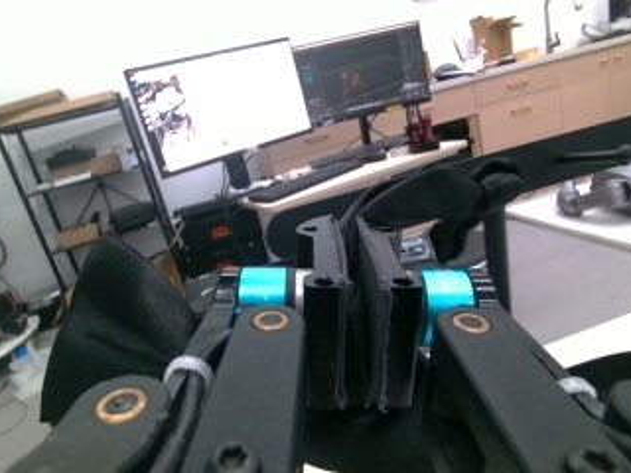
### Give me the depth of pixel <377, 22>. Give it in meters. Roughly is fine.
approx. 2.9 m

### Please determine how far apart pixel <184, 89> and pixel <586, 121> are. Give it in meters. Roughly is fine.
approx. 2.6 m

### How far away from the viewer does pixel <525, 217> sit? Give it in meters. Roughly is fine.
approx. 2.5 m

